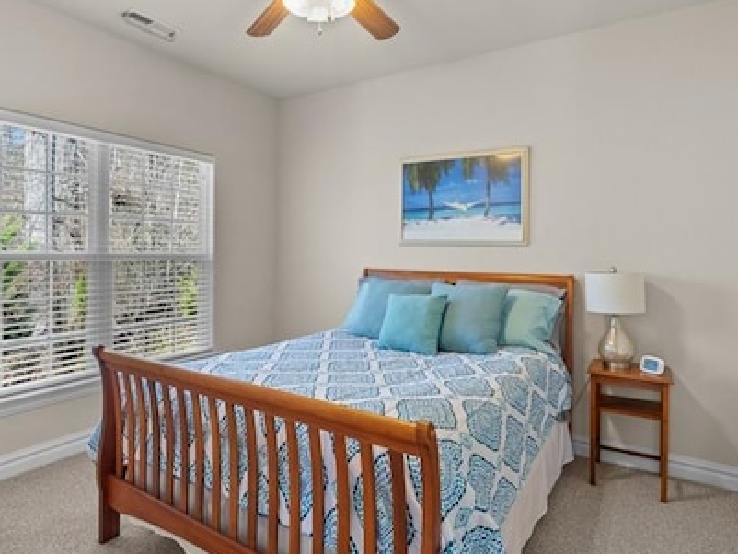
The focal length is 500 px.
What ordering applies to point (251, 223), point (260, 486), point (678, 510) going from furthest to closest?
point (251, 223) → point (678, 510) → point (260, 486)

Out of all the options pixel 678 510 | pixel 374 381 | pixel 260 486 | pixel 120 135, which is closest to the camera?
pixel 260 486

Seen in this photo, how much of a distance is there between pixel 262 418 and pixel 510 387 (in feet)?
3.66

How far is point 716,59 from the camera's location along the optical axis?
281 centimetres

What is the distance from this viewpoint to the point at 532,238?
11.1 feet

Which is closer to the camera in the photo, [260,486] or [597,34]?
[260,486]

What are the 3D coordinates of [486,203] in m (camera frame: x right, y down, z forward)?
(0.80, -0.52, 3.52)

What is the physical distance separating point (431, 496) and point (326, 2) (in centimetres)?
183

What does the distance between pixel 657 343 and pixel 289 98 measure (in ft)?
11.0

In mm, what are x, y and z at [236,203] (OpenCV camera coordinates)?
(-1112, -622, 4099)

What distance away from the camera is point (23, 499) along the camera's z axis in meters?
2.52

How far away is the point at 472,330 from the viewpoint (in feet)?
9.30

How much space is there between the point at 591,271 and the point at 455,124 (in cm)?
136

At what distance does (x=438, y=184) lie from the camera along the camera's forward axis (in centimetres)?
368

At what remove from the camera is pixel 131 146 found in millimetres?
3228

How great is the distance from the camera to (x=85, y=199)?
303 centimetres

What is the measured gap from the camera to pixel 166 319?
360cm

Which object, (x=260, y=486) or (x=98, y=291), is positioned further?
(x=98, y=291)

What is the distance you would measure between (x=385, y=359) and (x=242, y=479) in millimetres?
1038

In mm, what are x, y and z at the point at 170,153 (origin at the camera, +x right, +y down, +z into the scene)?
(-1441, -896, 3491)

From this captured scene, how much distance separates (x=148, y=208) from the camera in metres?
3.42

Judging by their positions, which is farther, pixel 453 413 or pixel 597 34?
pixel 597 34

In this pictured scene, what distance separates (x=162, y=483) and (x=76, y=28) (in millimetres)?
2641
